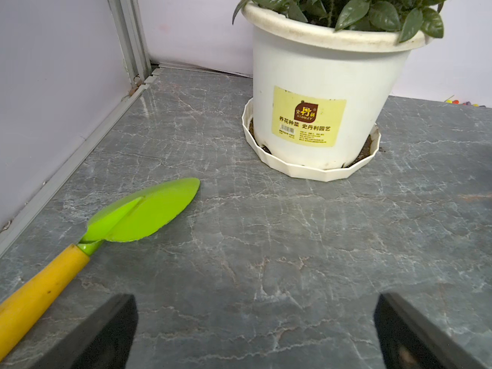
### If you ran np.fliplr on the photo, which side would the green trowel at (x=141, y=214) appear on, left or right?
(A) left
(B) right
(B) right

### Suppose the green trowel at (x=141, y=214) is centered in the frame; which way should the camera turn to center the potted plant at (x=316, y=95) instead, left or right?
(A) right
(B) left
(A) right

